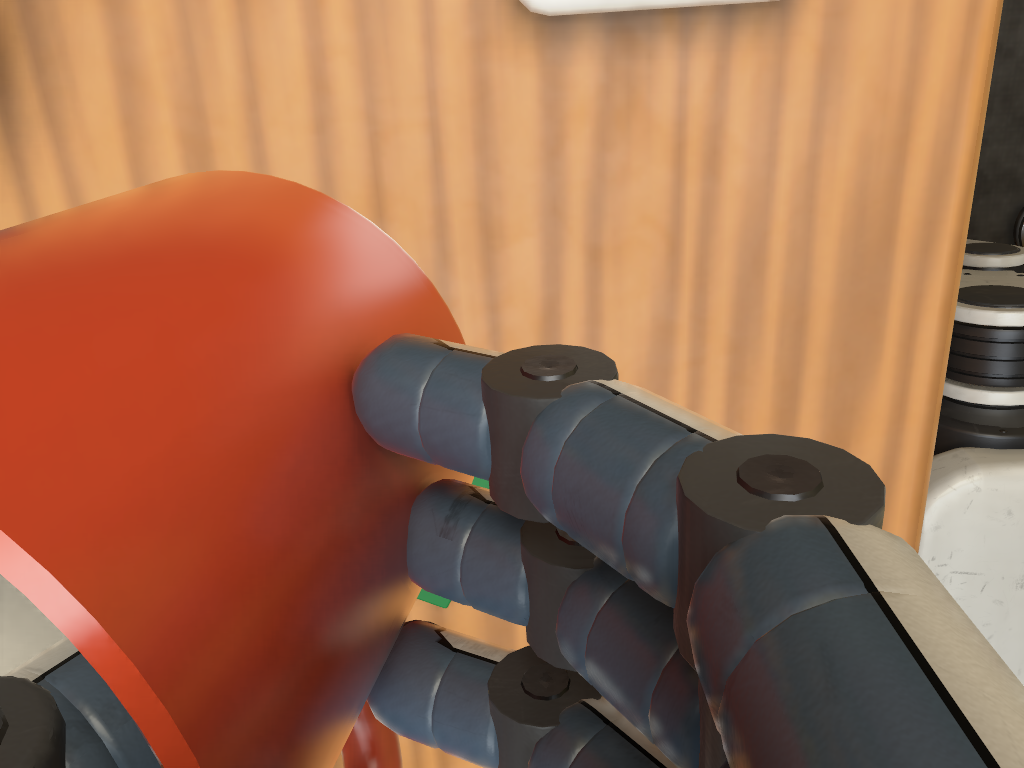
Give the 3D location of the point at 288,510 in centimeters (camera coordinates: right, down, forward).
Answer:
(-2.4, 1.4, 9.7)

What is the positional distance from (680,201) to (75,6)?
0.264m

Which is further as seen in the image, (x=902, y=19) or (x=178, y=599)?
(x=902, y=19)

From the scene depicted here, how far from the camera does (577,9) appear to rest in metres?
0.346

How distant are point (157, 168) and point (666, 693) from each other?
1.187ft

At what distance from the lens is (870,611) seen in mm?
61

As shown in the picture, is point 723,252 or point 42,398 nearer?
point 42,398

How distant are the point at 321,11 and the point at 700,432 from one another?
33.2 centimetres

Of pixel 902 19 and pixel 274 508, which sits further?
pixel 902 19

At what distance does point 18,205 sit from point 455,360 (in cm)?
35.9

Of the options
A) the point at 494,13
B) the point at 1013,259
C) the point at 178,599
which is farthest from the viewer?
the point at 1013,259

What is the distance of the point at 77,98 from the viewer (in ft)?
1.228

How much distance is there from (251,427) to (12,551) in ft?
0.101

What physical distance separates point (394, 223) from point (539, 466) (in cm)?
32.1

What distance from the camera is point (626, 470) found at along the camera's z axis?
86mm

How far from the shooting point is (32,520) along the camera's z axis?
7.2 cm

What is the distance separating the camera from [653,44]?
373 mm

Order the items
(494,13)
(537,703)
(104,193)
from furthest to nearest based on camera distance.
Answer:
(104,193), (494,13), (537,703)

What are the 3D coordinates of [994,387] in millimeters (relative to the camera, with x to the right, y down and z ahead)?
(387, 3, 717)

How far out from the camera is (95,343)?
0.299 feet

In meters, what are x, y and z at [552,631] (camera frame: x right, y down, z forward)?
(0.005, 0.031, 0.113)

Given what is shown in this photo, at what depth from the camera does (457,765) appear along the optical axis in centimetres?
53.7

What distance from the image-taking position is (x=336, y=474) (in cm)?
10.7
